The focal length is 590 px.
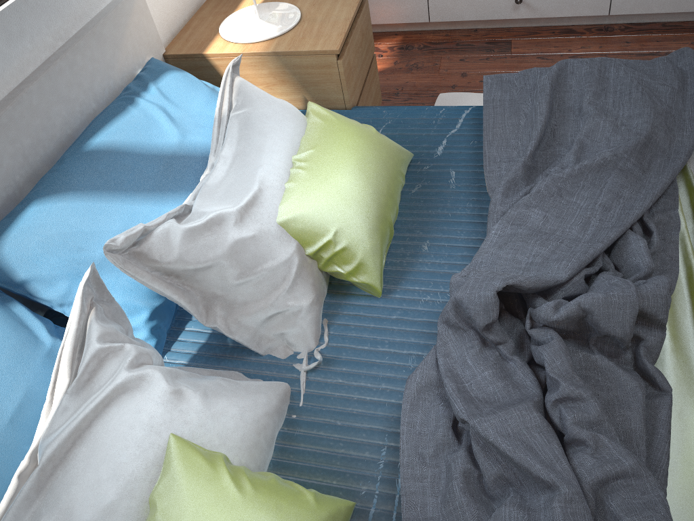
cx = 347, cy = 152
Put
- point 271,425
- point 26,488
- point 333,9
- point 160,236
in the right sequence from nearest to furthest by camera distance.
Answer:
point 26,488, point 271,425, point 160,236, point 333,9

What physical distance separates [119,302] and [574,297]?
907 mm

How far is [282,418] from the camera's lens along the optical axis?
43.8 inches

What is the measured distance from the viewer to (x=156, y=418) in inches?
37.5

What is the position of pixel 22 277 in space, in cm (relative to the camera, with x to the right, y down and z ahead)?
(-65, 25, 119)

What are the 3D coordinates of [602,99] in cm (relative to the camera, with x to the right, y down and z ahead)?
(66, -14, 153)

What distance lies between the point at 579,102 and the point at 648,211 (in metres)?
0.40

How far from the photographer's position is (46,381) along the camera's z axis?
1065 millimetres

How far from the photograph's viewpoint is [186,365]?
4.10 feet

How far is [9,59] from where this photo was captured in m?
1.37

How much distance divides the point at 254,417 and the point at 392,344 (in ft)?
1.03

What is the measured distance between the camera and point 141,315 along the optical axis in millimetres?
1255

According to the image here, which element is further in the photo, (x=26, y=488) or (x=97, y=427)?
(x=97, y=427)

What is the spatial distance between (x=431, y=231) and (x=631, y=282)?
51 centimetres

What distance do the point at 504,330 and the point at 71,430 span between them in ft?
2.39

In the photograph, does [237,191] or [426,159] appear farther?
[426,159]

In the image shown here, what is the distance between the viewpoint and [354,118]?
6.07 ft

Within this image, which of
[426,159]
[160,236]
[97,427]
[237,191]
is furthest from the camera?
[426,159]

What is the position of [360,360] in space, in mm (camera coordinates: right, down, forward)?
(28, 420, 1198)

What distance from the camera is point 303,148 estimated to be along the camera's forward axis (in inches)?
56.2

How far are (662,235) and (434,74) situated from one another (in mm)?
1444

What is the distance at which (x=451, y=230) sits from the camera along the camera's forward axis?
1427mm
